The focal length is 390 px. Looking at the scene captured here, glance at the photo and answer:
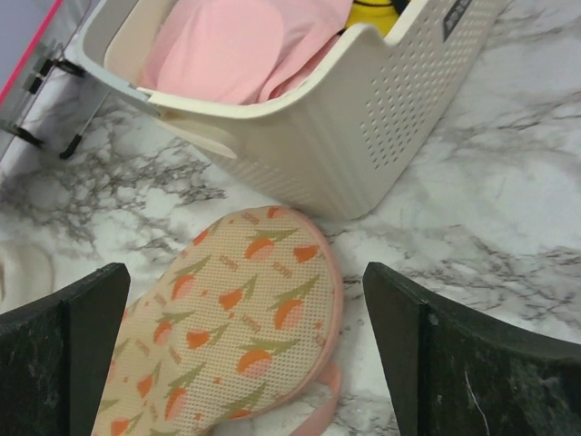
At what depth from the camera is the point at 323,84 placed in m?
0.208

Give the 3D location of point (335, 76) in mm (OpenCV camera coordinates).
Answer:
(23, -75, 210)

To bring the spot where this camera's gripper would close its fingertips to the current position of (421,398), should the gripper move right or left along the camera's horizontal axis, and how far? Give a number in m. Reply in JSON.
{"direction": "right", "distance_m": 0.050}

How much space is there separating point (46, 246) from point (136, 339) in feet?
0.910

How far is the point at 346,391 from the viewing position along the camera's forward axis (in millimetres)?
325

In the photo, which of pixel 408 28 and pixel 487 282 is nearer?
pixel 408 28

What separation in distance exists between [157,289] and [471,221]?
0.972 feet

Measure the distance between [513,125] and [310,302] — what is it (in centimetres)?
23.8

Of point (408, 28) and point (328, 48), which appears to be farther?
point (328, 48)

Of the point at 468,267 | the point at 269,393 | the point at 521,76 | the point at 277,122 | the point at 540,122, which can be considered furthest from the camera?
the point at 521,76

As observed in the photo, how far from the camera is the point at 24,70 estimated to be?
43.2 cm

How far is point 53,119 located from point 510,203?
2.356 feet

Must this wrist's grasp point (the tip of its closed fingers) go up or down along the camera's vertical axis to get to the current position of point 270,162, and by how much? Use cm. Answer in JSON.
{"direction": "up", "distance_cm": 6.0}

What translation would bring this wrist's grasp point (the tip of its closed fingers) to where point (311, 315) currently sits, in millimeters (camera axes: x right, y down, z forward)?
(34, 59, 168)

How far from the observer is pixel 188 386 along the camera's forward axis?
0.325 metres

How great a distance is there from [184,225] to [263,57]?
0.218 meters

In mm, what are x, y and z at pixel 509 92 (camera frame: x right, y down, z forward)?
(200, -115, 374)

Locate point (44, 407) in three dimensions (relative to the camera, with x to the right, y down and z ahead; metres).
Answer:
(-0.057, 0.044, 0.086)

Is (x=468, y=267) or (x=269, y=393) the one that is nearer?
(x=269, y=393)

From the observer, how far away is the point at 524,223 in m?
0.325

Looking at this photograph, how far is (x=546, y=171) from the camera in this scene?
1.100 feet

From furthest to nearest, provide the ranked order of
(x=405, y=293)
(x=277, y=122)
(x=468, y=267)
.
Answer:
(x=468, y=267), (x=277, y=122), (x=405, y=293)

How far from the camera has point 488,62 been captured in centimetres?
39.4

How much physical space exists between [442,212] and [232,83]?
216mm

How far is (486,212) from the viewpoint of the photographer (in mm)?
340

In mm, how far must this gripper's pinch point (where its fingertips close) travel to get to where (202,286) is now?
228

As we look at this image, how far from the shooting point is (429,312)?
0.316ft
